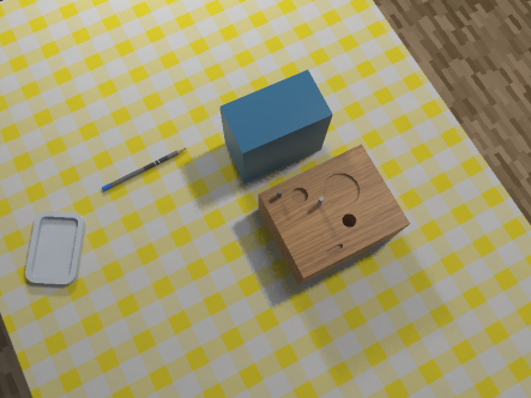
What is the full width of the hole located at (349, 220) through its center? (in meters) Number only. 0.02
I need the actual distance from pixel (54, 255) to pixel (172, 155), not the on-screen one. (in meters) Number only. 0.21
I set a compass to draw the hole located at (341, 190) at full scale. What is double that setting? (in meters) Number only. 0.05
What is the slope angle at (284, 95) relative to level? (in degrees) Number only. 0
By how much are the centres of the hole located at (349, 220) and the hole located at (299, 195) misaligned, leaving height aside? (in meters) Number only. 0.07
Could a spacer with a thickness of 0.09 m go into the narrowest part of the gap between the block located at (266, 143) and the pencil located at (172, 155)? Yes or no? No
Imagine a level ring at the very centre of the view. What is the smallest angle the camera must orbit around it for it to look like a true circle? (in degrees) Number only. 16
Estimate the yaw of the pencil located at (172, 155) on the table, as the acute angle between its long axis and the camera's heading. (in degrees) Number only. 58
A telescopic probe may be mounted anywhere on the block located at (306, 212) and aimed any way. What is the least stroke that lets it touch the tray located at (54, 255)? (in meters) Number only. 0.24
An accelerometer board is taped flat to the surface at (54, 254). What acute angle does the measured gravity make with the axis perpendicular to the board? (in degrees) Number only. 0
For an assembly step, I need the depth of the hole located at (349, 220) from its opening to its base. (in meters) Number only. 0.03
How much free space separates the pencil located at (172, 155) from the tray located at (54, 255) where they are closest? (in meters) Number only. 0.05
